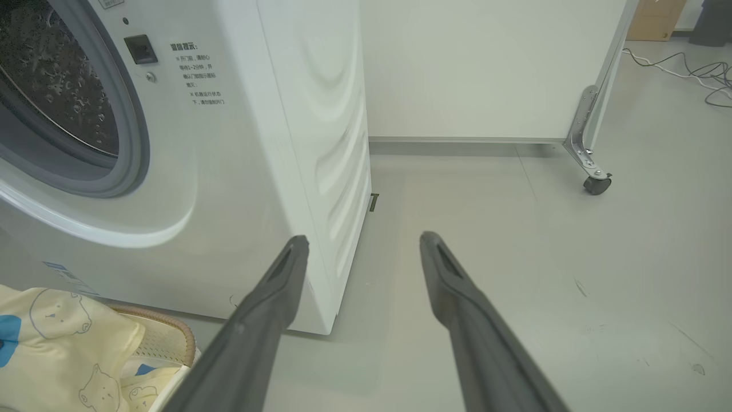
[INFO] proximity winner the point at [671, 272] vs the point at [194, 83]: point at [194, 83]
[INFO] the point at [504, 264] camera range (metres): 0.608
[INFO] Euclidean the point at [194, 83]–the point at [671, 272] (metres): 0.854
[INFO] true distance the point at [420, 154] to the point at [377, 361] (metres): 0.700
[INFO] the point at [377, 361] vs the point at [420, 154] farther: point at [420, 154]
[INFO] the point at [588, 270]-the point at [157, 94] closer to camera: point at [157, 94]
